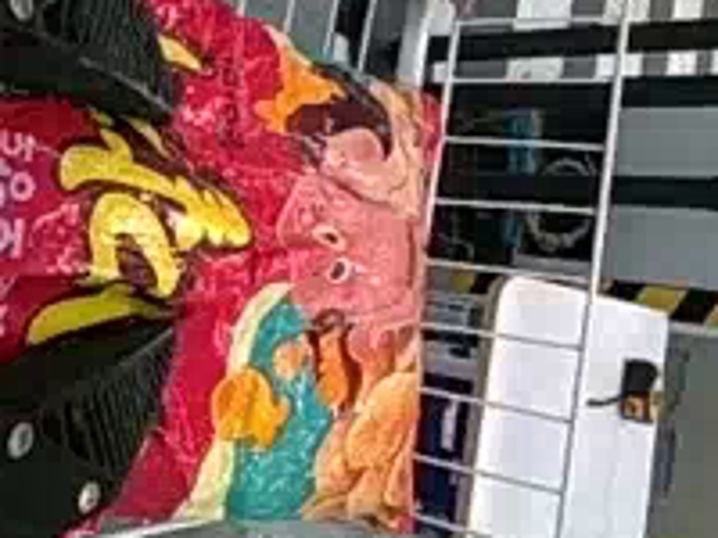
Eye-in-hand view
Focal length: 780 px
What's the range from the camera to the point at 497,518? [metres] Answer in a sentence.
The depth is 0.80m.

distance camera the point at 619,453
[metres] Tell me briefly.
About 1.00m from the camera.

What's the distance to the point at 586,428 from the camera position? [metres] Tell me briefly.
0.93m from the camera.

